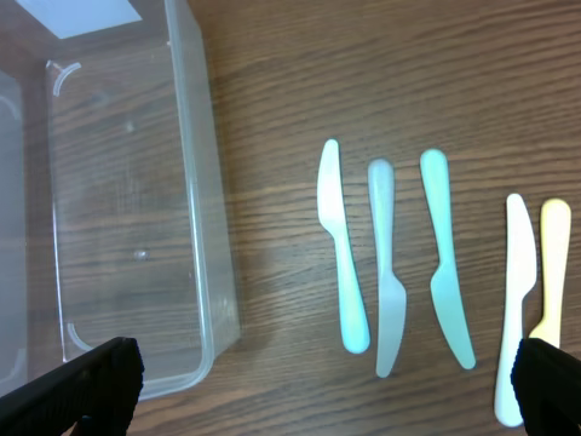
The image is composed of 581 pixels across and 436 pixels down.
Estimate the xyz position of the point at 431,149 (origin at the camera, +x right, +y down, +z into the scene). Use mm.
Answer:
(119, -58, 322)

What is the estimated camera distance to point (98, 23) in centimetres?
37.1

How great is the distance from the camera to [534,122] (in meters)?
0.310

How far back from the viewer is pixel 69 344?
1.173 ft

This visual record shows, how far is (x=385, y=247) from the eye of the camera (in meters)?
0.317

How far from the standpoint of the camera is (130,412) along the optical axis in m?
0.095

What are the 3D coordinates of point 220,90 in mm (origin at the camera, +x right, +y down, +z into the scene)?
(-63, -118, 366)

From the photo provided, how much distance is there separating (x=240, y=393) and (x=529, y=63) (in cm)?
36.8

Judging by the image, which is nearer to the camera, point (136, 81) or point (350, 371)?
point (350, 371)

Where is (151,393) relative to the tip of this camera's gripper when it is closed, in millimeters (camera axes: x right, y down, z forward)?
(-88, 68, 141)

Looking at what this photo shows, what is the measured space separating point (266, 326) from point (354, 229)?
10.8cm

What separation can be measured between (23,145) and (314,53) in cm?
29.1

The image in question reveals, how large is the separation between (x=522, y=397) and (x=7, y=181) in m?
0.450

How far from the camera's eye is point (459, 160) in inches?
12.49

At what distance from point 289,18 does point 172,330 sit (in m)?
0.298

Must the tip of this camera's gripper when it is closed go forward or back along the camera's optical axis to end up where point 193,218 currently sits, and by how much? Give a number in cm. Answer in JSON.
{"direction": "forward", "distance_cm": 15.5}

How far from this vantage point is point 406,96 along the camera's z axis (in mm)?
333

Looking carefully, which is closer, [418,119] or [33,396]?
[33,396]

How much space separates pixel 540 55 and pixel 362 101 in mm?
156

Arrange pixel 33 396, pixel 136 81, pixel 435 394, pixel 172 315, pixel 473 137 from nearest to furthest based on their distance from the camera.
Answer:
pixel 33 396
pixel 435 394
pixel 473 137
pixel 172 315
pixel 136 81

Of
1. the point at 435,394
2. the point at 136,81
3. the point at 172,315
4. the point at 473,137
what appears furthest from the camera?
the point at 136,81

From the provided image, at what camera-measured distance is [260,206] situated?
343 mm

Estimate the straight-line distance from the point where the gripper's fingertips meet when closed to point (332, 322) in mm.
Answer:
231

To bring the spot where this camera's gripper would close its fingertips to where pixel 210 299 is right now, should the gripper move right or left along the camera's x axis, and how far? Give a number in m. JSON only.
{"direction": "left", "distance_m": 0.057}

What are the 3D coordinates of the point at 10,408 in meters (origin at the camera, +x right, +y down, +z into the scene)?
(-0.043, 0.030, 0.064)

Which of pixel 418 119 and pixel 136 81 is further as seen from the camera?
pixel 136 81

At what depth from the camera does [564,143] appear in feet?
0.995
